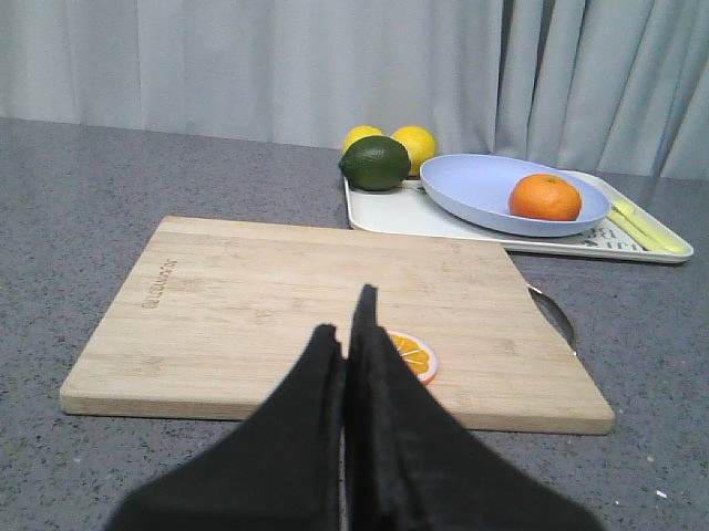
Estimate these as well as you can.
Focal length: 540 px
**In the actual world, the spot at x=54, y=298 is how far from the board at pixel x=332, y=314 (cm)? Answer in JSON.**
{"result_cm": 21}

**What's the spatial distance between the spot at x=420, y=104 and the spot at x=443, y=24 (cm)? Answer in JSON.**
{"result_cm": 11}

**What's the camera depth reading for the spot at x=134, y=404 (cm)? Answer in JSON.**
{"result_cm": 31}

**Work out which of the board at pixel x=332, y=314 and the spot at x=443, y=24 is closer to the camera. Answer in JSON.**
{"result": "board at pixel x=332, y=314"}

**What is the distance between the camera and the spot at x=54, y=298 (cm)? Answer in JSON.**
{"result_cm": 41}

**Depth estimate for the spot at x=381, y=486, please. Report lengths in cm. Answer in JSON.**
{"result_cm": 7}

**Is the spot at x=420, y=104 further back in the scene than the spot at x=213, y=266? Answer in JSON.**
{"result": true}

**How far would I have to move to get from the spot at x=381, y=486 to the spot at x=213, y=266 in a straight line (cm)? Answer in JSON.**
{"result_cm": 39}

